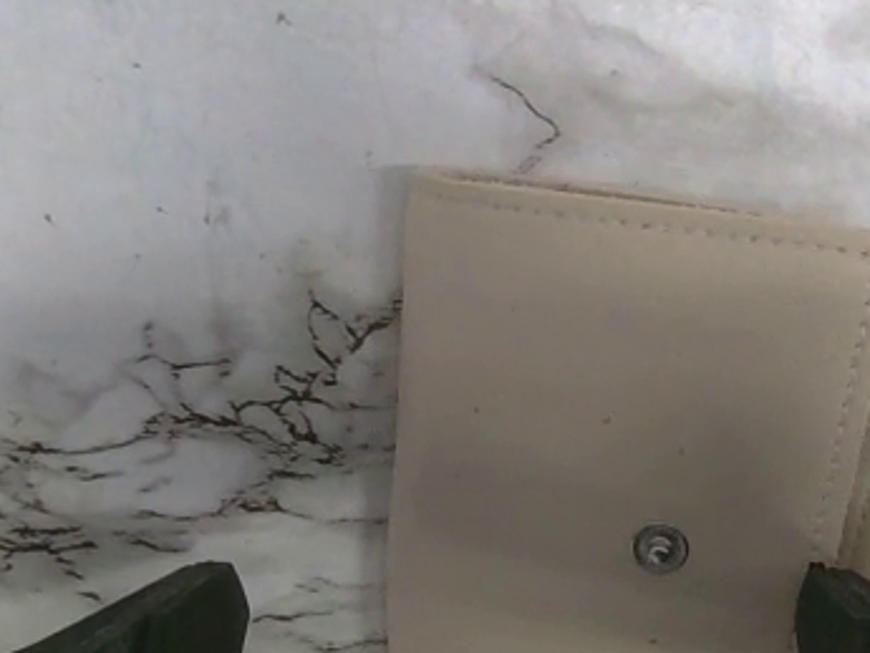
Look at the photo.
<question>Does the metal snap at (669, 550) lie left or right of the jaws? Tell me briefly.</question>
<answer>It's right for the metal snap at (669, 550).</answer>
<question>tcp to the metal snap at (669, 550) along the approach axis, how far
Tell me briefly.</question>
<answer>0.3 inches forward.</answer>
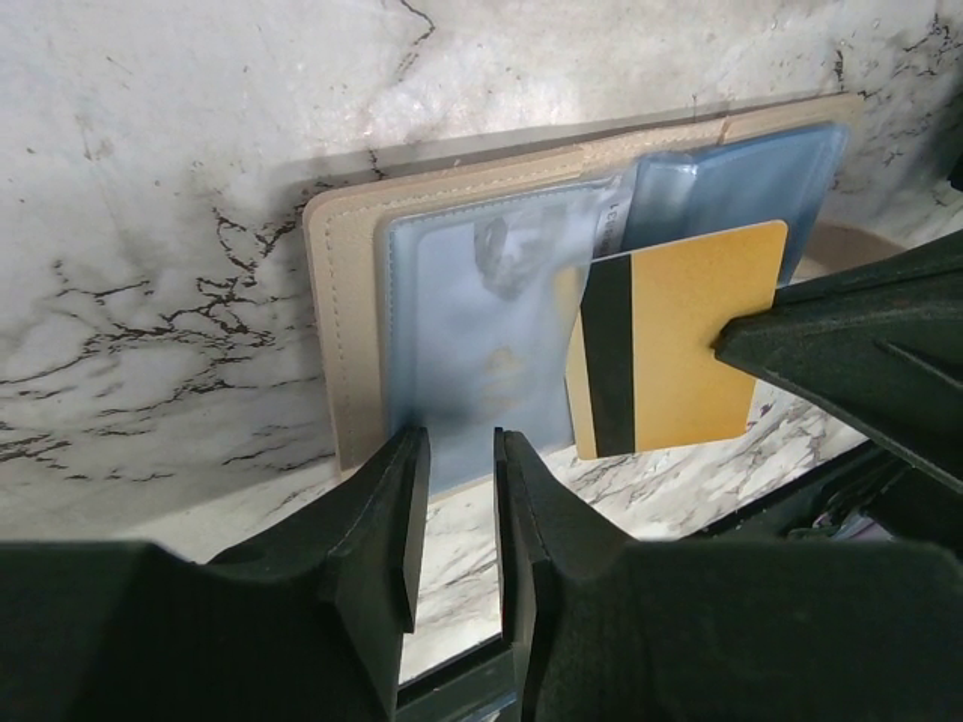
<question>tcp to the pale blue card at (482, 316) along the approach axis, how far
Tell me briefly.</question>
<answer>0.5 inches forward.</answer>
